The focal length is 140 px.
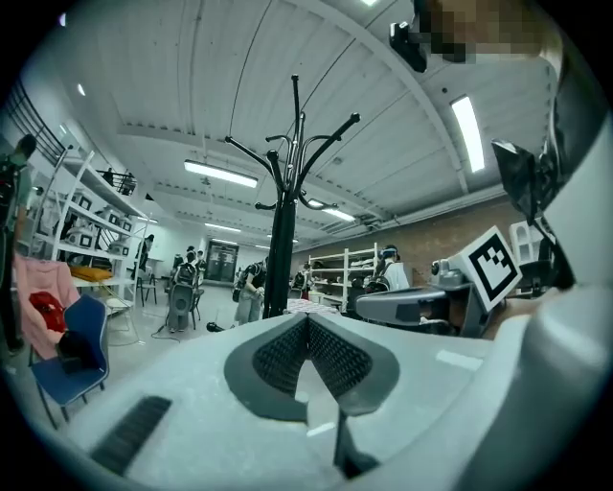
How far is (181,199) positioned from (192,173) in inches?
63.98

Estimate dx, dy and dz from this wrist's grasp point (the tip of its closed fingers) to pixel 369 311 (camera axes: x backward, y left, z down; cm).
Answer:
(-3.8, -6.3, 2.5)

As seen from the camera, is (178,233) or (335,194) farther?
(178,233)

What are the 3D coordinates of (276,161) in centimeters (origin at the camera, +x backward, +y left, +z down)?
(-23.4, 5.4, -14.3)

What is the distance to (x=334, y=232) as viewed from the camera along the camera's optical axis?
437.4 cm

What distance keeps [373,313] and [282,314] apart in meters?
0.19

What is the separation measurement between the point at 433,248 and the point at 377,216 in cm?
149.5

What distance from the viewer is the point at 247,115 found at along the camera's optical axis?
135.6cm

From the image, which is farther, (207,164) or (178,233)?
(178,233)

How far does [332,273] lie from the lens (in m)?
4.61

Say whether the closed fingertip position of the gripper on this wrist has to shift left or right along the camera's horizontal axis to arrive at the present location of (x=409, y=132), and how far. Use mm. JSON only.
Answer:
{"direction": "right", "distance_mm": 1314}

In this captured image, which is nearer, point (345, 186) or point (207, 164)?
point (207, 164)

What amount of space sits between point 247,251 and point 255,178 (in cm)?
360.2

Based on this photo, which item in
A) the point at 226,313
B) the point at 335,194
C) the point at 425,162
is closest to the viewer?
the point at 425,162

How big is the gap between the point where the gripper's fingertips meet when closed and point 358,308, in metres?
0.08

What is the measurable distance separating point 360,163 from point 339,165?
1.124 ft

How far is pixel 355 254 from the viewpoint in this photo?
12.869ft

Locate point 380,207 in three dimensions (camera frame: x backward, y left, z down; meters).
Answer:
(-3.352, -1.861, -0.869)

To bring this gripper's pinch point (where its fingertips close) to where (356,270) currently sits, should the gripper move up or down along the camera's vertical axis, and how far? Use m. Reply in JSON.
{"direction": "down", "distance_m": 0.723}

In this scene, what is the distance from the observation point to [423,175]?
6.651 ft

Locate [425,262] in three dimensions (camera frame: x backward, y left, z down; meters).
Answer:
(-2.656, -2.635, 0.448)

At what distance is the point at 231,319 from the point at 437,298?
3.71 meters

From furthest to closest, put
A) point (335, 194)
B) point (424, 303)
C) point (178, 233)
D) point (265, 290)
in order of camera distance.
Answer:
point (178, 233) → point (335, 194) → point (265, 290) → point (424, 303)

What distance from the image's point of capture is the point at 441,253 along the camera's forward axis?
2.41m

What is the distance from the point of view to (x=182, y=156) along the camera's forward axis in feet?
6.15

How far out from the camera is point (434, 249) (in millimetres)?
2550

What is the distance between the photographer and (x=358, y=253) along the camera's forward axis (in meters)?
3.77
